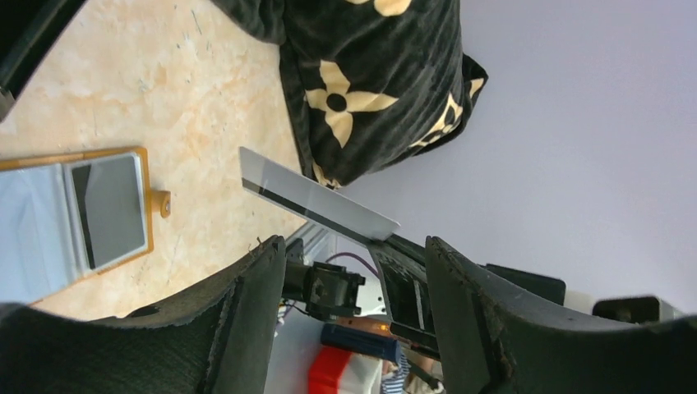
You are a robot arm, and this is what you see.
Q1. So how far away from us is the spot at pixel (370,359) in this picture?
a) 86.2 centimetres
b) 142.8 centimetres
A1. a

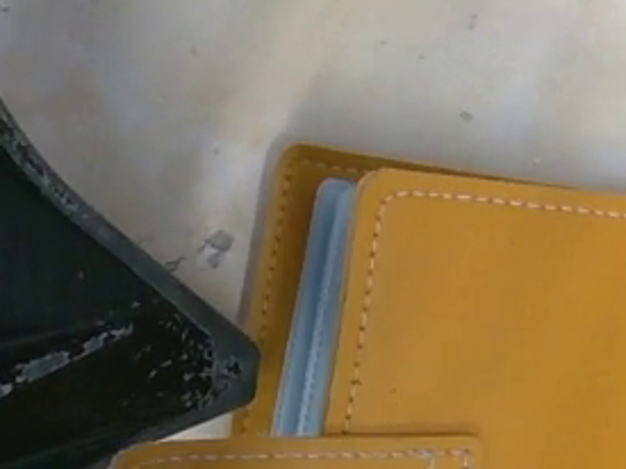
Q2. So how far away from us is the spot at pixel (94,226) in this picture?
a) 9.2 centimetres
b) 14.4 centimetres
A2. b

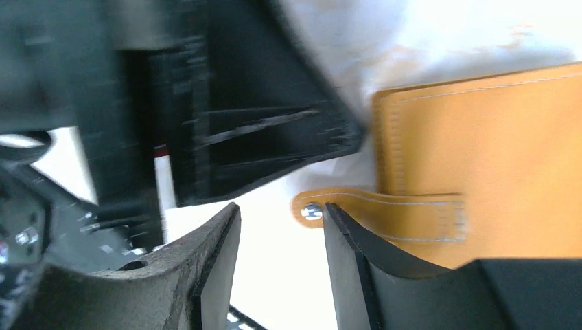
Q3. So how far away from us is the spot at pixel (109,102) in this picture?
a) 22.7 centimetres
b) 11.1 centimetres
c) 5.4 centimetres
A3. c

